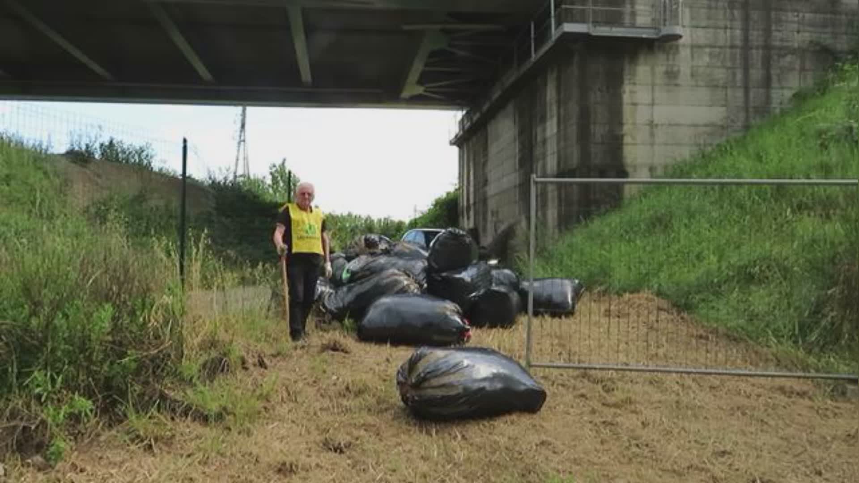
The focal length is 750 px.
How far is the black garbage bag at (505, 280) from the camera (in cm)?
837.5
